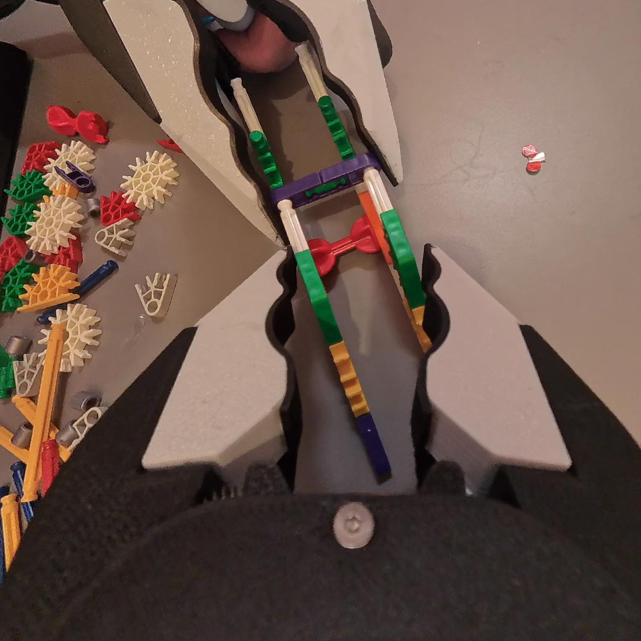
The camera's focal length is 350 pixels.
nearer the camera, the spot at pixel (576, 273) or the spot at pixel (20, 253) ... spot at pixel (576, 273)
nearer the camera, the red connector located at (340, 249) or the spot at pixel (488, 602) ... spot at pixel (488, 602)
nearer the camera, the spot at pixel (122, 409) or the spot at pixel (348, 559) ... spot at pixel (348, 559)
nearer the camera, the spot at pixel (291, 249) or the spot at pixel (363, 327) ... spot at pixel (291, 249)
